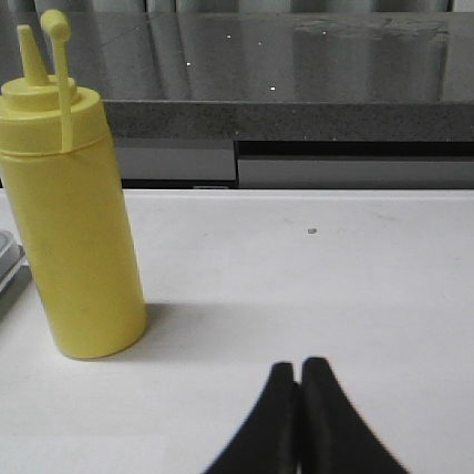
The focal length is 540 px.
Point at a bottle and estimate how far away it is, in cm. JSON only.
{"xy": [68, 210], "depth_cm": 30.4}
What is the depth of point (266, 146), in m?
0.586
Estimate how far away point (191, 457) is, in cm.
29.6
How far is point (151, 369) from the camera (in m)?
0.353
